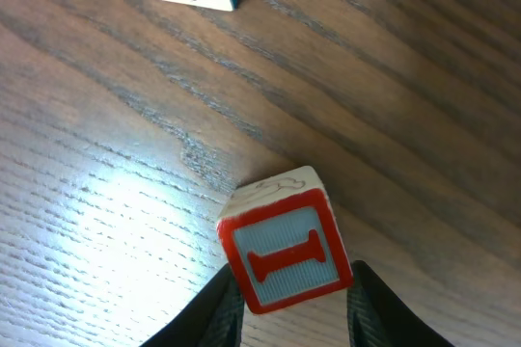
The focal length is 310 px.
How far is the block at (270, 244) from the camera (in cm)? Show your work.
Physical size ~ 2.9 cm
Edge pixels: (227, 259), (334, 223)
Size in the image = sqrt((334 - 227)**2 + (259 - 223)**2) = 113 px
Distance = focal length * physical size / size in the image = 310 * 2.9 / 113 = 8.0 cm
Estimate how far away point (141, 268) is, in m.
0.112
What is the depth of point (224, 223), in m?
0.081
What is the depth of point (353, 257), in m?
0.117
